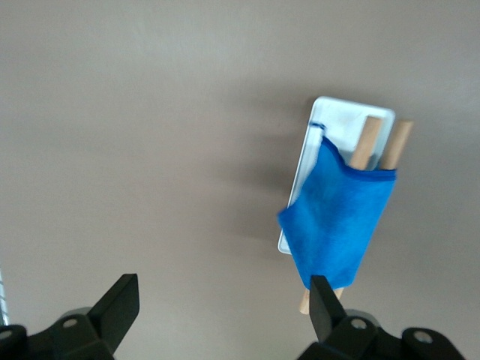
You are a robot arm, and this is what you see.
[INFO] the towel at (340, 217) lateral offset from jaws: right: 114mm
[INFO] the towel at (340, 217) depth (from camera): 307mm
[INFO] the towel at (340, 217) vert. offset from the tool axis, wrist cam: up: 14mm
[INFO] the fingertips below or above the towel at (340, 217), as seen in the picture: below
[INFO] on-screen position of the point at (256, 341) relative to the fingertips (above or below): below
